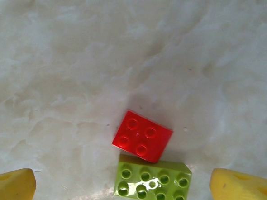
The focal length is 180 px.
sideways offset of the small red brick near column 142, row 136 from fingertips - 0.016 metres to the right
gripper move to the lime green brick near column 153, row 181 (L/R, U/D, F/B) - 0.026 metres to the right, 0.046 metres down, 0.040 metres forward
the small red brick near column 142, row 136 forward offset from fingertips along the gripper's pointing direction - 0.054 metres
